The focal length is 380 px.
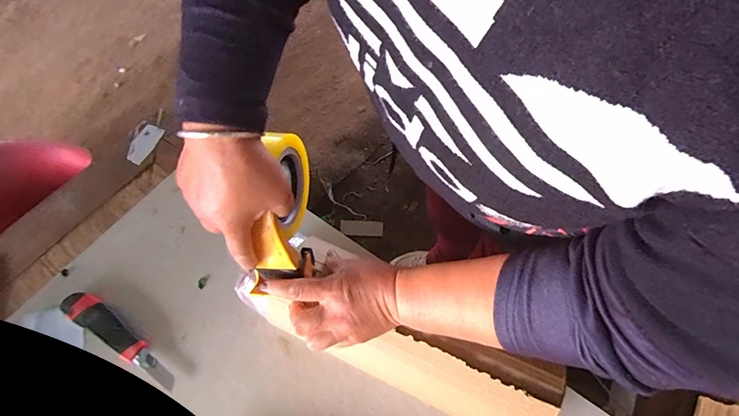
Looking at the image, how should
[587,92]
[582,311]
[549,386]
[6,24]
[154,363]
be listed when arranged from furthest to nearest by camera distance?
[6,24]
[154,363]
[549,386]
[582,311]
[587,92]

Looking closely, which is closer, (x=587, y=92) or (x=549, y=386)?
(x=587, y=92)

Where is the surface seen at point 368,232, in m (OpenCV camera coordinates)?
(-0.004, 0.089, 1.405)

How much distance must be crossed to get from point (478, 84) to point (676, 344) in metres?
0.178

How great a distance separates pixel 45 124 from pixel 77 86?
10.54 inches

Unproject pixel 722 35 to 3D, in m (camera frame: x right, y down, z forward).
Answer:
(0.098, -0.048, 0.106)

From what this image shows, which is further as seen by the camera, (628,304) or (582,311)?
(582,311)

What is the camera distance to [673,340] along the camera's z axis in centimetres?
20.7

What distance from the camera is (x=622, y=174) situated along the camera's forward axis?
146 millimetres

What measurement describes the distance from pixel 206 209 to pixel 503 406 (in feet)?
1.207

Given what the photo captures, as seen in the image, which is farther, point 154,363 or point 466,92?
point 154,363

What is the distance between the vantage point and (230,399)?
500mm

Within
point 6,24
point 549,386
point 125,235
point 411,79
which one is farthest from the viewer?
point 6,24

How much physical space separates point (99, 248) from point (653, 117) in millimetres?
701

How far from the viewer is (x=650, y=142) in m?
0.132

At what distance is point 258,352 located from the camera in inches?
21.01

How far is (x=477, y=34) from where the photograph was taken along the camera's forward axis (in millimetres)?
170

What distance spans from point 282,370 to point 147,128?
1.684 ft

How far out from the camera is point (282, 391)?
513 millimetres

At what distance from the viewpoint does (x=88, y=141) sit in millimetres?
1515

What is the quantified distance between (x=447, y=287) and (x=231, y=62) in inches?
10.42

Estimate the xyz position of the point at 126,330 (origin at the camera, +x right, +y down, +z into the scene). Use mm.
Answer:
(-337, 170, 528)

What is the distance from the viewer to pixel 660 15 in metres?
0.115
